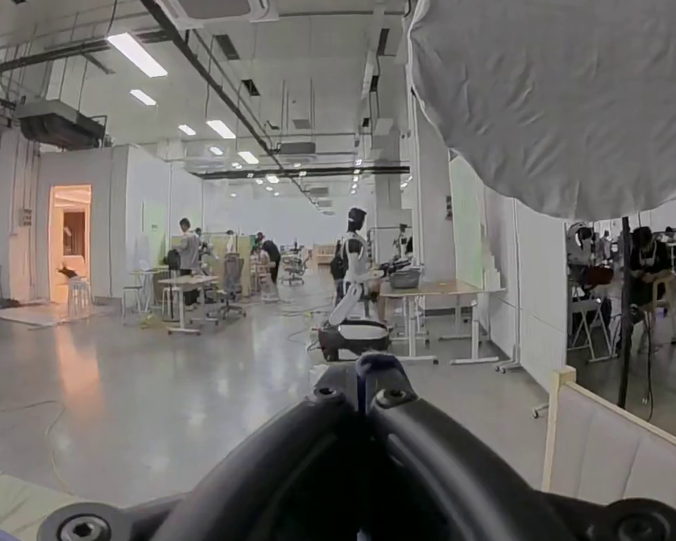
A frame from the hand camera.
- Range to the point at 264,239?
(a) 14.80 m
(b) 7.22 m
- (b) 7.22 m
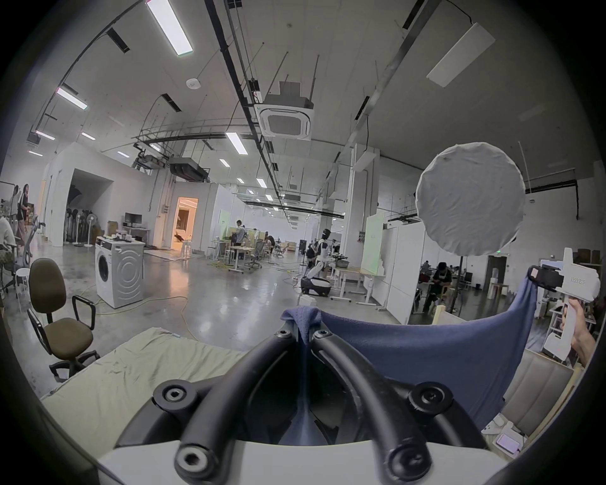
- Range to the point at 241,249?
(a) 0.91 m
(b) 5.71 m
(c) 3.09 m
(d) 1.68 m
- (b) 5.71 m
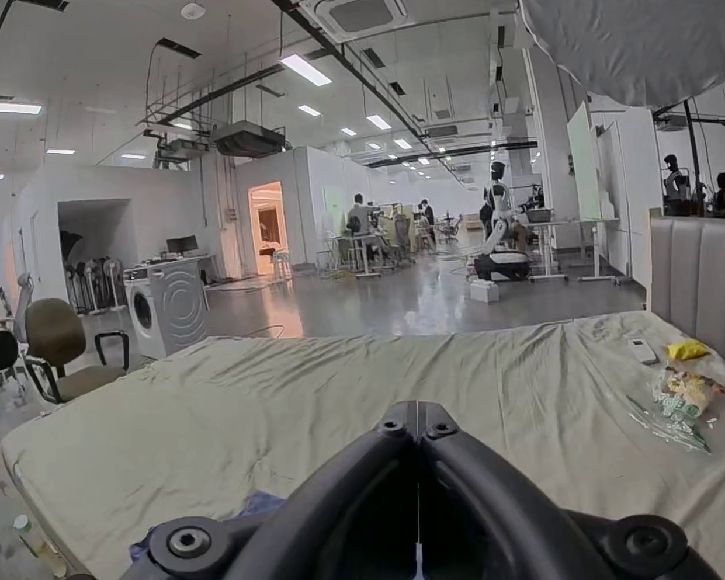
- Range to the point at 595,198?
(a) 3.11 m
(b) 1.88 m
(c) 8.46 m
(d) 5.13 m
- (a) 3.11 m
